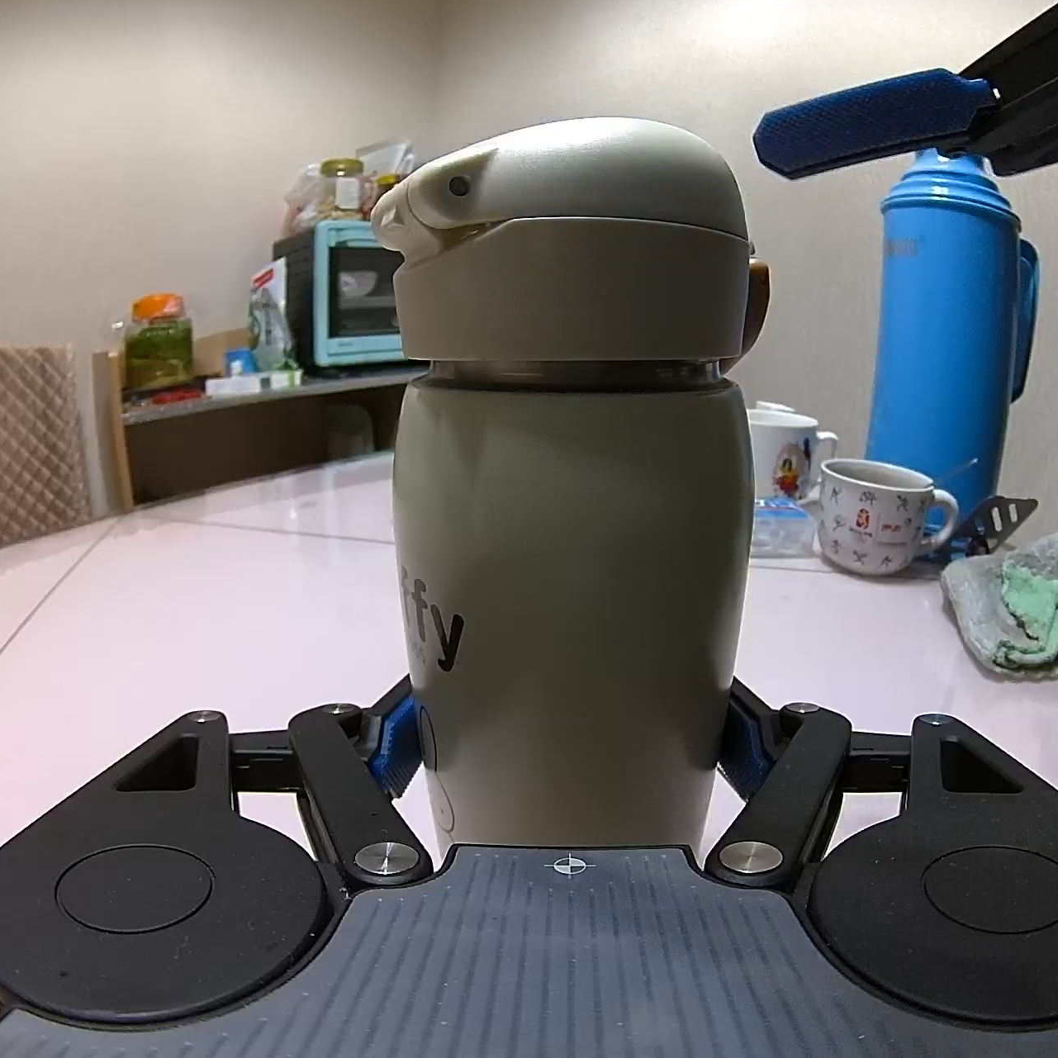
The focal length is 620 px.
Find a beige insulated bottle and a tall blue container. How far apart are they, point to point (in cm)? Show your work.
Beige insulated bottle: pixel (573, 471), depth ≈ 7.9 cm
Tall blue container: pixel (959, 262), depth ≈ 36.3 cm
Gap across the image ≈ 34.4 cm
Depth gap = 36.3 - 7.9 = 28.4 cm
Total distance = √(gap across the image² + depth gap²) = √(34.4² + 28.4²) = 44.6 cm
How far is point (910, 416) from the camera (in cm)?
42.4
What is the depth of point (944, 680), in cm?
27.5
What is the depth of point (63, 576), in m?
0.35
